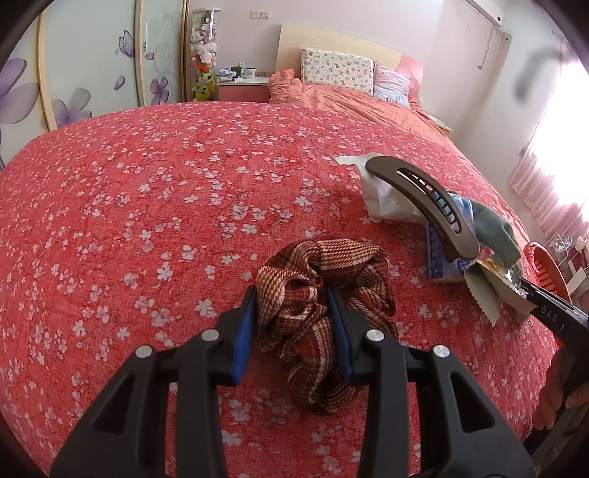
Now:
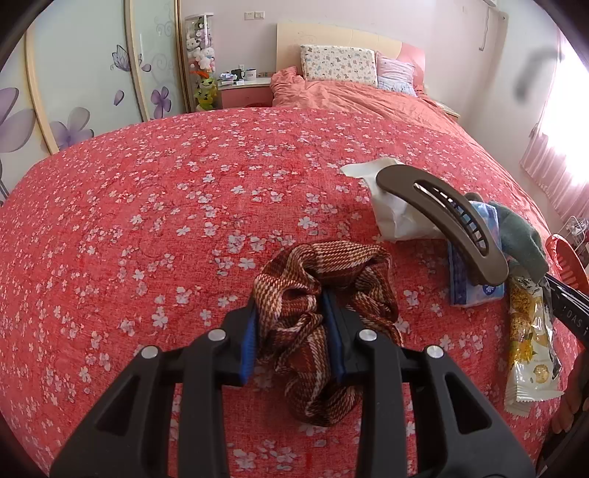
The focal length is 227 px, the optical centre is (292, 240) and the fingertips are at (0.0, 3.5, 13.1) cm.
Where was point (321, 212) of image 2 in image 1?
[315, 194]
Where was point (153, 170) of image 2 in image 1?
[161, 148]
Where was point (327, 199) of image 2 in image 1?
[321, 184]
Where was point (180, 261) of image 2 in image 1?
[187, 223]
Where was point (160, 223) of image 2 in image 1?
[168, 192]
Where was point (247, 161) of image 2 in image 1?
[250, 147]
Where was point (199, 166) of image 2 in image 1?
[206, 148]
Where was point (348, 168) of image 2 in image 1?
[340, 158]
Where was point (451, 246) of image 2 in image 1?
[428, 227]
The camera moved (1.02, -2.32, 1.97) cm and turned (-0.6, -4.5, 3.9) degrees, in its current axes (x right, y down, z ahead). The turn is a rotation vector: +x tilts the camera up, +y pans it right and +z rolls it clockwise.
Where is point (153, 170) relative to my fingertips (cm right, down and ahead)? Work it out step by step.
In image 1: (161, 148)
Lens distortion: too large to triangulate
Estimated depth ≈ 20.9 cm
Right of the camera ≈ -15.4 cm
Down from the camera ≈ -7.7 cm
From the fingertips = (right, down, depth) − fingertips = (-15.4, -7.7, 20.9) − (0.0, 3.5, 13.1) = (-15.4, -11.2, 7.8) cm
Would the fingertips close on that exact spot? no
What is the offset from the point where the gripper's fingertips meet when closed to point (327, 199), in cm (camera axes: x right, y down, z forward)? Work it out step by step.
In image 1: (321, 184)
Lens distortion: small
Corrected for the turn = (321, 184) rotated by (0.6, 4.5, -3.9) degrees = (335, 178)
Shift in y = 178 − 199 = -21 px
Pixels from centre = 178 − 240 = -62 px
Depth = (focal length × move down − pixels from centre × move ahead) / shift = (227 × (-2.32) − (-62) × 1.97) / (-21) = (-526.64 − (-122.14)) / (-21) = -404.5 / (-21) = 19.3 cm
Right of the camera = (x − centre x) × depth / focal length = (327 − 292) × 19.3 / 227 = 3.0 cm
Down from the camera = (y − centre y) × depth / focal length = (199 − 240) × 19.3 / 227 = -3.5 cm
From the fingertips = (right, down, depth) − fingertips = (3.0, -3.5, 19.3) − (0.0, 3.5, 13.1) = (3.0, -7.0, 6.2) cm
Would the fingertips close on that exact spot? no
